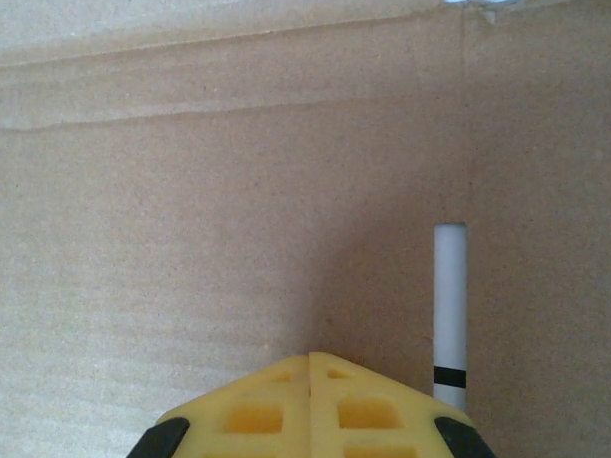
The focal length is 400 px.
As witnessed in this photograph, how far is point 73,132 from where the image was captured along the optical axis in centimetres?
11.7

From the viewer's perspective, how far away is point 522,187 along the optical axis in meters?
0.087

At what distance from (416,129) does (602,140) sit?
38 mm

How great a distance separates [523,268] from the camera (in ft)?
0.282

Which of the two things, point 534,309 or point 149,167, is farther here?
point 149,167

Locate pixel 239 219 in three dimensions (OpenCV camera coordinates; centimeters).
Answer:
(-1.7, -0.2, 10.3)

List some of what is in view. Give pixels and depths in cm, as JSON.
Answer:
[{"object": "cardboard", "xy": [232, 207], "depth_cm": 10.3}]

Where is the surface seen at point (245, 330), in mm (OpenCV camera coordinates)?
(-15, 26, 101)

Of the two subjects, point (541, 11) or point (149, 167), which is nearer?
point (541, 11)

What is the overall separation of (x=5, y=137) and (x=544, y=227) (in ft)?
0.508

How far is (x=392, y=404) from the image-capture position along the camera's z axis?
0.068 m

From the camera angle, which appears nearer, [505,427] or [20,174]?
[505,427]

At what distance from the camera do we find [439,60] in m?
0.092

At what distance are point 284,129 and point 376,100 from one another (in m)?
0.024

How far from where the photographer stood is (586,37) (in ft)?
0.279

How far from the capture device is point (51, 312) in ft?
0.381

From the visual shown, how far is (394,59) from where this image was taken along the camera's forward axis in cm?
9.5

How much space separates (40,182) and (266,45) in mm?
80
